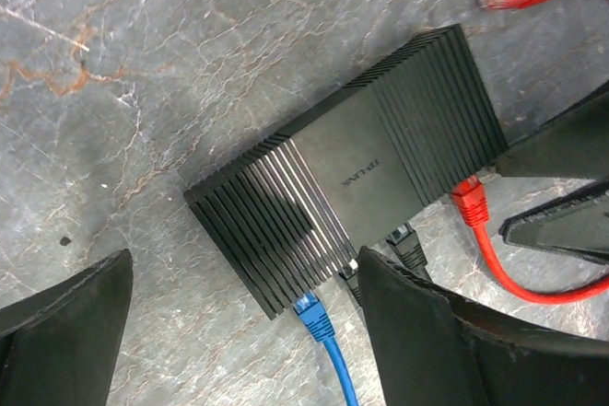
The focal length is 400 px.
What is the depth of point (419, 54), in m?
0.17
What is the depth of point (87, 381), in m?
0.11
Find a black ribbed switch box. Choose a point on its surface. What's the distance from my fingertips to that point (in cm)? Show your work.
Where the fingertips would meet: pixel (245, 260), depth ≈ 14.9 cm
Black ribbed switch box: pixel (375, 153), depth ≈ 17.4 cm
Ahead = object depth - fingertip depth = 17.4 - 14.9 = 2.5 cm
Right of the fingertips ≈ 5.6 cm
Down from the fingertips ≈ -4.3 cm
Straight-line distance = sqrt(ahead^2 + right^2 + down^2) = sqrt(2.5^2 + 5.6^2 + (-4.3)^2) = 7.5 cm
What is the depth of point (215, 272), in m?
0.20
